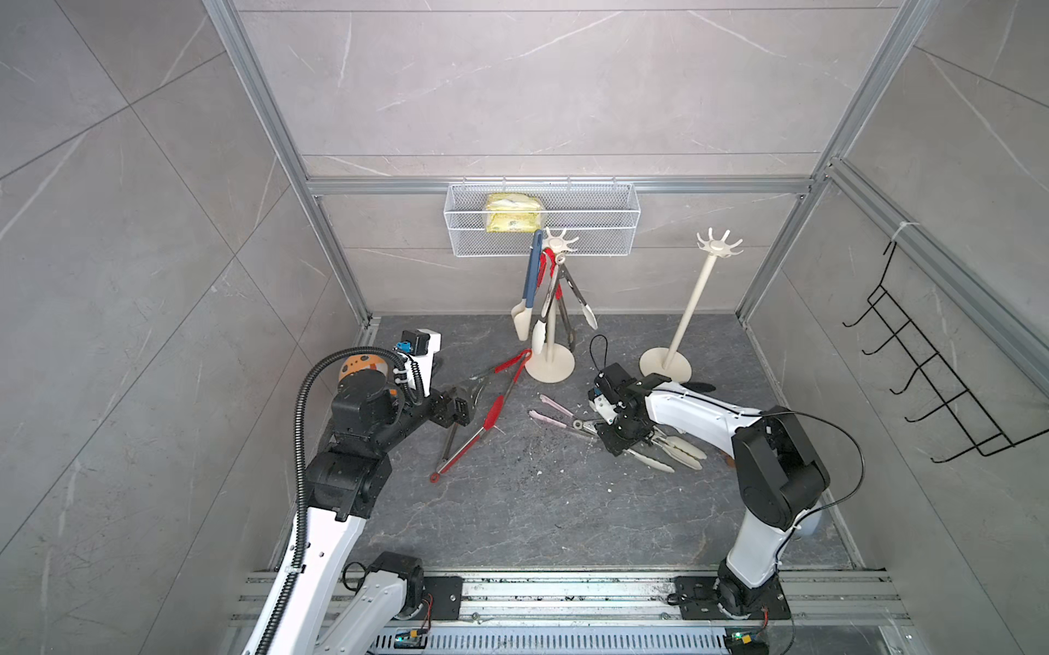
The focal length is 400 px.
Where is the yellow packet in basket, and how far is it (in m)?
(500, 201), 0.856 m
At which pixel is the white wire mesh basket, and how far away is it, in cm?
(503, 219), 87.3 cm
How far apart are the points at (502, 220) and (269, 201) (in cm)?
48.8
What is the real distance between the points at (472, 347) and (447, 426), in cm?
58.1
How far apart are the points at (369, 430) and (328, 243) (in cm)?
75.4
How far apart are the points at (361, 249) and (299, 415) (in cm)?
78.1
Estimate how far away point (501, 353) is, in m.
1.141
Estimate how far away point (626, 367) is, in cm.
110.8
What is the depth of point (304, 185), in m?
0.919
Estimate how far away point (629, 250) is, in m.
0.959
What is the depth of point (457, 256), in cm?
96.7
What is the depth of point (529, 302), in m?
0.883
